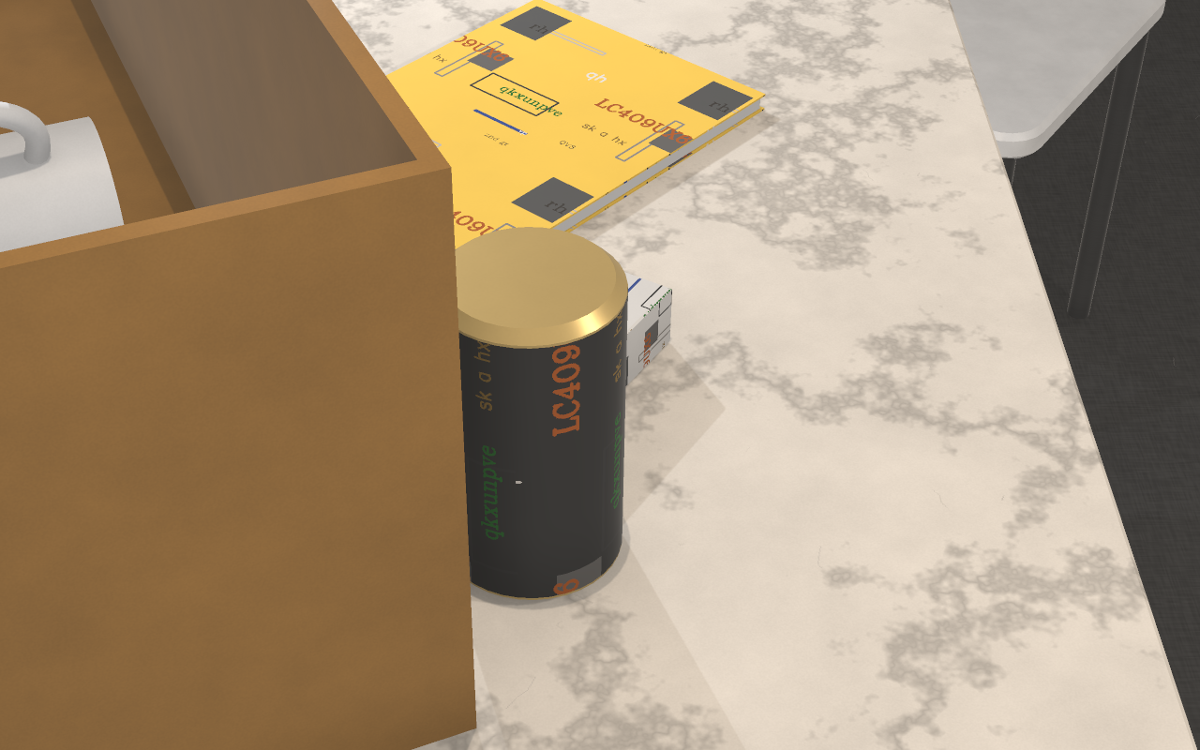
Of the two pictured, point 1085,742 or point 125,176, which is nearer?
point 1085,742

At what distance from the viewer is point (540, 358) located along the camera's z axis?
606 millimetres

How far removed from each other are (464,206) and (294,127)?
0.238m

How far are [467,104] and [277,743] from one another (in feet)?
1.387

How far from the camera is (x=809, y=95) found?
0.963 meters

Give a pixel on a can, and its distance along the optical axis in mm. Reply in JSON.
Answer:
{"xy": [542, 409], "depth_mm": 619}

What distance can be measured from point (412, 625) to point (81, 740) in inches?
4.11

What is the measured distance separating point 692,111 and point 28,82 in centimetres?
33.7

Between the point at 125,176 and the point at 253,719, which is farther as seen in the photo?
the point at 125,176

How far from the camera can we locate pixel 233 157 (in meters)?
0.747

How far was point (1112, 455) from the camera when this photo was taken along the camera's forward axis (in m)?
2.192

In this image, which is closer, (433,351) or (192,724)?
(433,351)

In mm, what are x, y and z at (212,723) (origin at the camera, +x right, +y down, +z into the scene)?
(-119, 107, 578)

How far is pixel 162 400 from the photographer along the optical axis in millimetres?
500

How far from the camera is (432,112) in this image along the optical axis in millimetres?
928

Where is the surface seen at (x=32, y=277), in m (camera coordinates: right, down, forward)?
(-0.139, -0.024, 0.462)

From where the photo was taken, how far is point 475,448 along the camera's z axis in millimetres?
636

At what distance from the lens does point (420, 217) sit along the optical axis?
50.0cm
